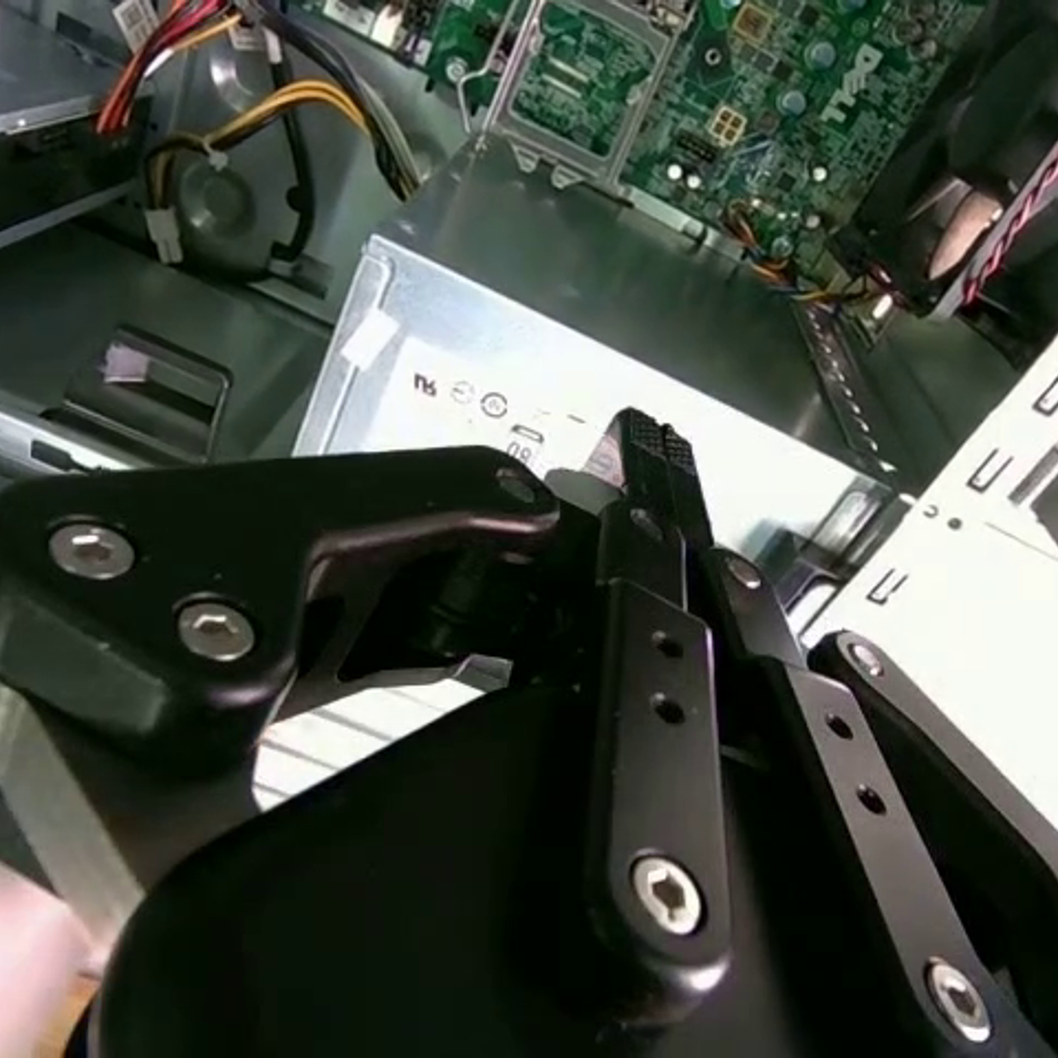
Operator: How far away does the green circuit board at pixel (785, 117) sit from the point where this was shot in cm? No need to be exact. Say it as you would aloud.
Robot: Thirty centimetres.
